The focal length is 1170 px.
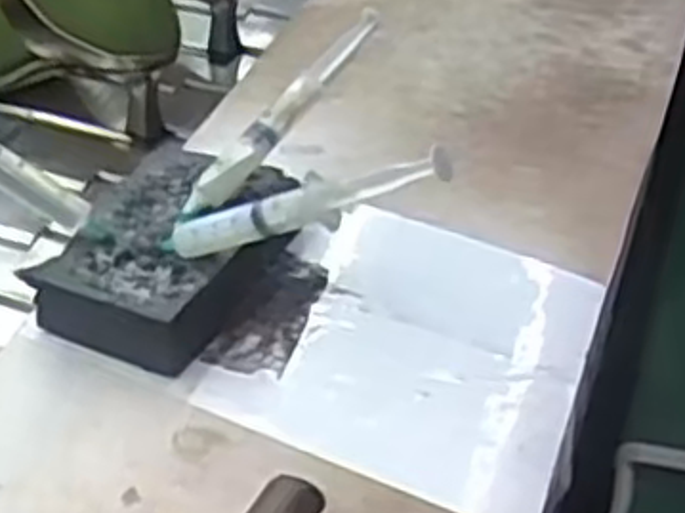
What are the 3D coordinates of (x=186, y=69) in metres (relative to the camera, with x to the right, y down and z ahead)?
(-0.121, -0.145, 0.897)

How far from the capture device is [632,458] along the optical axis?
1372 mm

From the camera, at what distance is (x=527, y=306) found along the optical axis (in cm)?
57.5

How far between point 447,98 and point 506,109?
36 mm

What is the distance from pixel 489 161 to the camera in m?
0.68

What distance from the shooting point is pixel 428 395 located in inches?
20.67

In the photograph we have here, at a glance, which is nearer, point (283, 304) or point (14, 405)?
point (14, 405)

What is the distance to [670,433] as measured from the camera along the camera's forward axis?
7.074 ft

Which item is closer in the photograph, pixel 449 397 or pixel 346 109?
pixel 449 397

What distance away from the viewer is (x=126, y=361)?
1.721 ft

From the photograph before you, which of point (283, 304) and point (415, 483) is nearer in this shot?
point (415, 483)

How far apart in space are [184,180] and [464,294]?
0.15 metres

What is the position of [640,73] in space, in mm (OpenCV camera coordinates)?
(191, -118, 775)

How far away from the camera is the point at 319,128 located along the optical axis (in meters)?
0.68

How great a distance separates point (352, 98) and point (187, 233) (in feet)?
0.73

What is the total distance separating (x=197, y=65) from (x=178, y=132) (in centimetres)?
11.2

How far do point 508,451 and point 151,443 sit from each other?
152 mm

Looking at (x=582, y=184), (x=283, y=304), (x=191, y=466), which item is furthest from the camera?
(x=582, y=184)

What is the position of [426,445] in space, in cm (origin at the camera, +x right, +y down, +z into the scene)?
(3.5, 8.0, 50.2)

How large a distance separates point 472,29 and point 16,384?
0.42 m

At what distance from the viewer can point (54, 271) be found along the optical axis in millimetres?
522

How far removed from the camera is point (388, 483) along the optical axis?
19.11 inches

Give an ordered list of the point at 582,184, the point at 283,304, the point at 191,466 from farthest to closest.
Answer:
the point at 582,184 > the point at 283,304 > the point at 191,466
